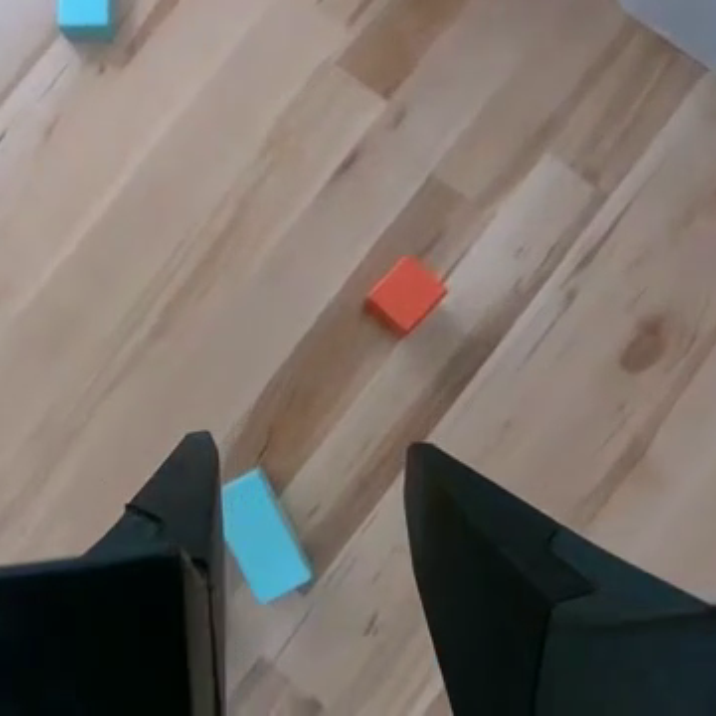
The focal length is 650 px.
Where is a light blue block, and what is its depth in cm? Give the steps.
Position in the image: (261, 537)
Edges: (232, 482), (287, 591)
Apparent size = √((287 - 232)² + (591 - 482)²) = 122 px
True size ≈ 5.9 cm
Depth = focal length × true size / apparent size = 650 × 5.9 / 122 = 31.4 cm
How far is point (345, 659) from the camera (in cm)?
33.6
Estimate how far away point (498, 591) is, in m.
0.07
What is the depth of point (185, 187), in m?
0.36
